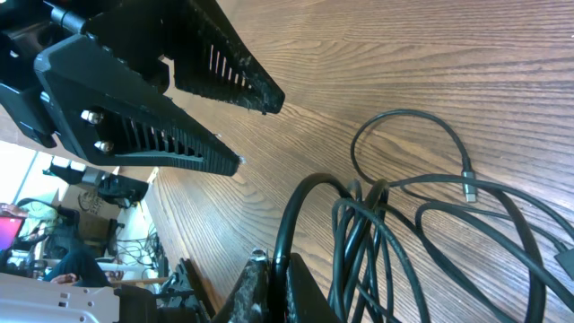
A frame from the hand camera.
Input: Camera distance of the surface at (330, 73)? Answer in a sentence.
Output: In this image, the depth of the surface at (330, 73) is roughly 468 mm.
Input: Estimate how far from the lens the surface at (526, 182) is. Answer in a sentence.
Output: From where the picture was taken, the surface at (526, 182) is about 242 mm away.
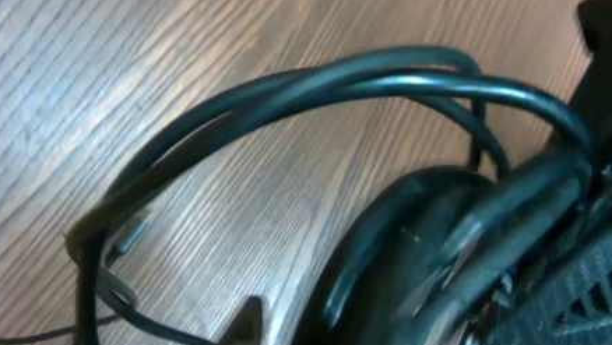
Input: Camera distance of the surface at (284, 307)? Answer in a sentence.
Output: In this image, the depth of the surface at (284, 307) is roughly 328 mm.
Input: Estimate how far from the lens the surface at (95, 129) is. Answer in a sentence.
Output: From where the picture was taken, the surface at (95, 129) is about 277 mm away.
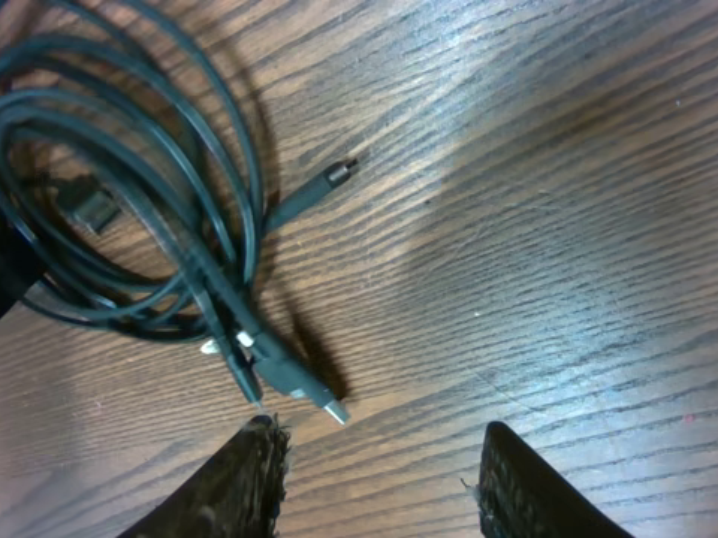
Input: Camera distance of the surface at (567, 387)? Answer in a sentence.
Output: In this image, the depth of the surface at (567, 387) is roughly 155 mm.
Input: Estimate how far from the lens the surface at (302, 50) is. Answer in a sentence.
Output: From where the picture was taken, the surface at (302, 50) is about 139 mm away.
